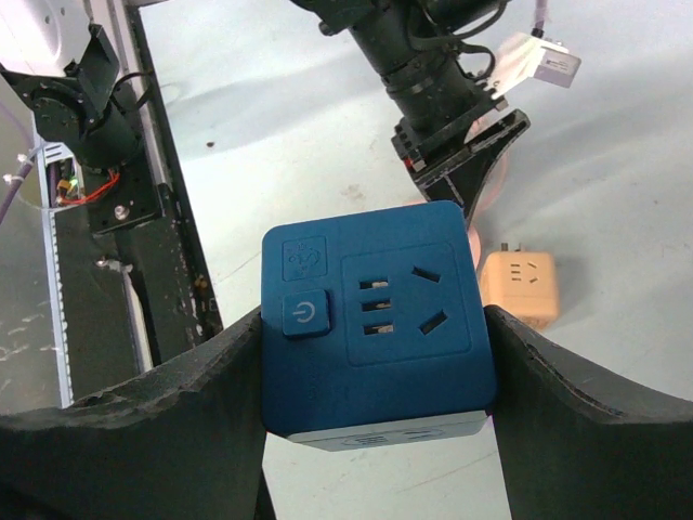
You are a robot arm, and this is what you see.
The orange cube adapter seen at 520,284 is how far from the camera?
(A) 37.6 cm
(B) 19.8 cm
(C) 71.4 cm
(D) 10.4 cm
A
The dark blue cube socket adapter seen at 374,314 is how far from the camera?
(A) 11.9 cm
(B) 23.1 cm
A
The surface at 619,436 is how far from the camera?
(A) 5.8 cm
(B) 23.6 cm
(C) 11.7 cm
A
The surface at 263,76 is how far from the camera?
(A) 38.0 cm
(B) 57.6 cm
B
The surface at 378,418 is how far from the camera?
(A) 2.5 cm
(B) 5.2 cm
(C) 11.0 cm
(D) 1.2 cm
C
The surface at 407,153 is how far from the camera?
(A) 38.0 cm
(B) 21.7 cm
A
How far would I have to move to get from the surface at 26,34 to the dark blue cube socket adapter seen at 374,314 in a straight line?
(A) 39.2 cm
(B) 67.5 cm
A
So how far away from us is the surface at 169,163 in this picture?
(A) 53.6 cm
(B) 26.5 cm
A
